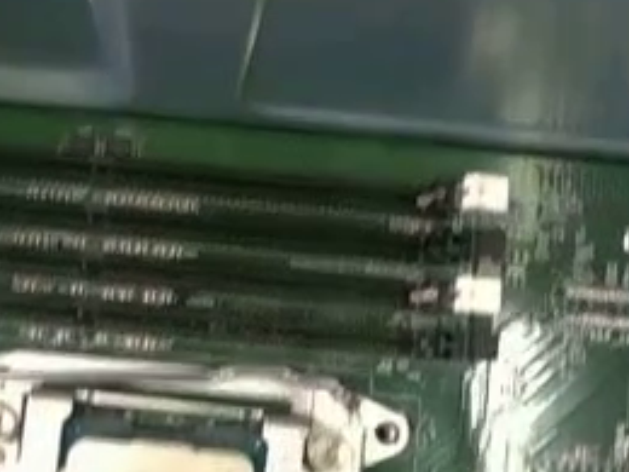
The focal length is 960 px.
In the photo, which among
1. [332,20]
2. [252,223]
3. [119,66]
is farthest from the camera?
[252,223]

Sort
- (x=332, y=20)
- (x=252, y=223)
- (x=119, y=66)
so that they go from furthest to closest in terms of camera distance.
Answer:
(x=252, y=223)
(x=119, y=66)
(x=332, y=20)

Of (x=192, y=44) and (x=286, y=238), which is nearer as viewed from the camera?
(x=192, y=44)

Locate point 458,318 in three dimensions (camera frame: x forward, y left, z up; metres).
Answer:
(0.200, -0.028, -0.017)

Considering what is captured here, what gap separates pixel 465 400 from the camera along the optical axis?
211mm

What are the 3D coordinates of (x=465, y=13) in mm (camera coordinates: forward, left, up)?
(156, -22, 34)

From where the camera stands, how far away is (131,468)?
190 mm

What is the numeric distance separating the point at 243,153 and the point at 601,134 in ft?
0.24

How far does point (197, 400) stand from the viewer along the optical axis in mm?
197

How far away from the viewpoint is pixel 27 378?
19.4 cm

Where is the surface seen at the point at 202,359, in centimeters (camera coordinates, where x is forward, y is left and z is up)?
(20.2, 2.4, -2.6)

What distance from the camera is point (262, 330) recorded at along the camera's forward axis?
20.5 centimetres

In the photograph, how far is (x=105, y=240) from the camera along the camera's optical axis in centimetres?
20.2

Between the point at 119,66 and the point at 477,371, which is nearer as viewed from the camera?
the point at 119,66

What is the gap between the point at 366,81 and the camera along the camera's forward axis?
188 millimetres

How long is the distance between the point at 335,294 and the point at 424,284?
0.02m

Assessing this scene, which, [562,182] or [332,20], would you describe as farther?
[562,182]

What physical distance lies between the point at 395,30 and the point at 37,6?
0.06m

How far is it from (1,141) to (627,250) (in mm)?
139

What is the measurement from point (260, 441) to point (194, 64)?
77mm

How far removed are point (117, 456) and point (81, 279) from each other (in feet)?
0.13

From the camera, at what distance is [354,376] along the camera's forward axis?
208 mm

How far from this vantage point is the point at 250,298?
20.5 centimetres
